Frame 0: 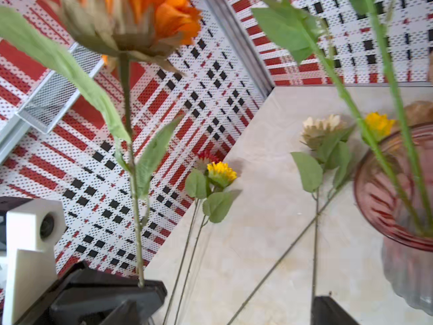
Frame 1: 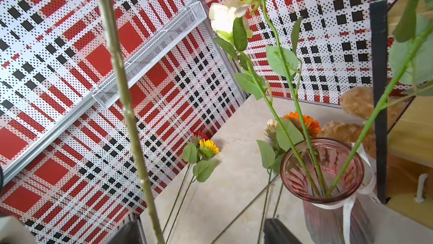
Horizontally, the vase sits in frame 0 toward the right.
